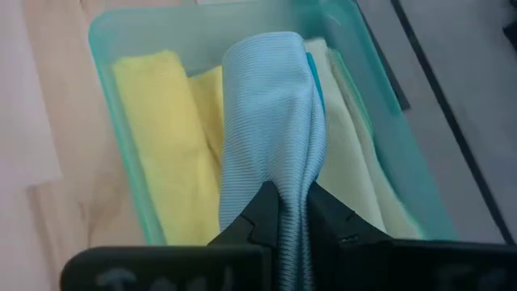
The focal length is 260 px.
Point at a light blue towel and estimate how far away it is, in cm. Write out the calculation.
Location: (275, 141)
Edge pixels: (223, 159), (322, 162)
Apparent span = √((322 - 223)² + (162 - 159)²) = 99 px
True span ≈ 4.3 cm
Depth = focal length × true span / apparent span = 260 × 4.3 / 99 = 11.3 cm
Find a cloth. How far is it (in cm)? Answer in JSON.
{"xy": [162, 96], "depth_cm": 16.7}
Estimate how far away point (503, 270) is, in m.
0.035
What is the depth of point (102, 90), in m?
0.198
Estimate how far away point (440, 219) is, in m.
0.187
